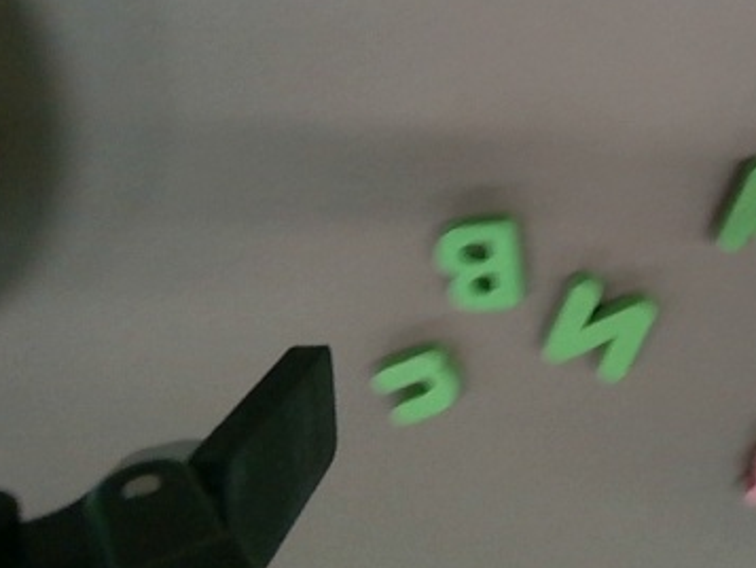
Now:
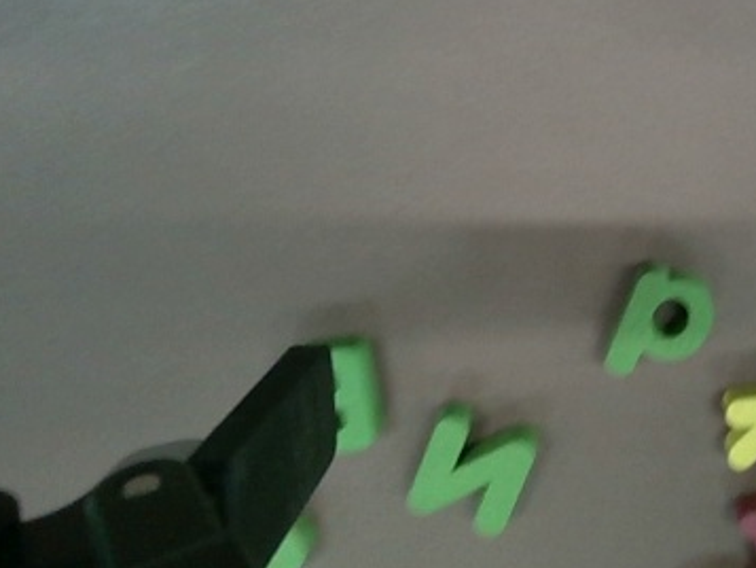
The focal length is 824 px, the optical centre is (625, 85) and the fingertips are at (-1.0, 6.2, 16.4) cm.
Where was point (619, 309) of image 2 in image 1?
[732, 196]
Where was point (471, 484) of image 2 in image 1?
[597, 339]
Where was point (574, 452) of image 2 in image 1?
[686, 314]
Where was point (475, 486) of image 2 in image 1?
[601, 341]
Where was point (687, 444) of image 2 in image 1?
out of view
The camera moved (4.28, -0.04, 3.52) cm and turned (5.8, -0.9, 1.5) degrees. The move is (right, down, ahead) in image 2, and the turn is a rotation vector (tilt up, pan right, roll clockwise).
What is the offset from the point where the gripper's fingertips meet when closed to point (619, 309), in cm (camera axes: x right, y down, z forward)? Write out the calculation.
Match in image 1: (732, 196)
Lens distortion: small
With the camera's turn undone = (732, 196) rotated by (-5.8, 0.9, -1.5) degrees = (751, 280)
Shift in x = 751 - 619 = 132 px
Pixels from centre = 751 - 625 = 126 px
Depth = (focal length * move right - pixels from centre * move ahead) / shift = (824 * 4.28 - 126 * 3.52) / 132 = (3526.72 - 443.52) / 132 = 3083.2 / 132 = 23.4 cm
Right of the camera = (x - centre x) * depth / focal length = (619 - 625) * 23.4 / 824 = -0.2 cm
Down from the camera = (y - centre y) * depth / focal length = (309 - 85) * 23.4 / 824 = 6.4 cm
From the fingertips = (right, down, depth) - fingertips = (-0.2, 6.4, 23.4) - (-1.0, 6.2, 16.4) = (0.8, 0.2, 7.0) cm
Between the fingers? no
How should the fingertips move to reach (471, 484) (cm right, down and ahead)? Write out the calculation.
Match in image 1: (597, 339)
Lens distortion: small
With the camera's turn undone = (597, 339) rotated by (-5.8, 0.9, -1.5) degrees = (617, 434)
Shift in x = 617 - 471 = 146 px
Pixels from centre = 617 - 625 = -8 px
Depth = (focal length * move right - pixels from centre * move ahead) / shift = (824 * 4.28 - (-8) * 3.52) / 146 = (3526.72 - (-28.16)) / 146 = 3554.88 / 146 = 24.3 cm
Right of the camera = (x - centre x) * depth / focal length = (471 - 625) * 24.3 / 824 = -4.5 cm
Down from the camera = (y - centre y) * depth / focal length = (484 - 85) * 24.3 / 824 = 11.8 cm
From the fingertips = (right, down, depth) - fingertips = (-4.5, 11.8, 24.3) - (-1.0, 6.2, 16.4) = (-3.5, 5.6, 7.9) cm
Between the fingers? no
